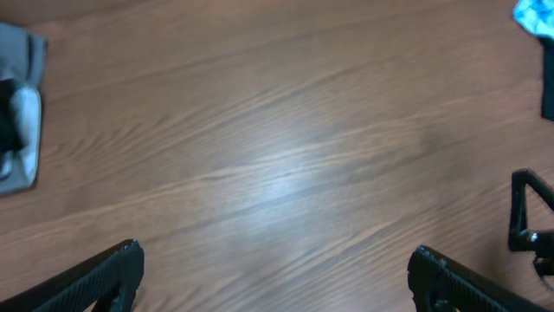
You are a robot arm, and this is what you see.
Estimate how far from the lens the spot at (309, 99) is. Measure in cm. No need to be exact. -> 50 cm
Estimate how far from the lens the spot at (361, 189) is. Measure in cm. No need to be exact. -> 46 cm
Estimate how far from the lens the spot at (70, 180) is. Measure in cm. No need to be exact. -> 45 cm
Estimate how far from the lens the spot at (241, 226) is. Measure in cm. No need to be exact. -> 44 cm
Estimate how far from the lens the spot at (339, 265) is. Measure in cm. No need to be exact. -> 43 cm
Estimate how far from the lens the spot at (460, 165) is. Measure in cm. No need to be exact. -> 48 cm
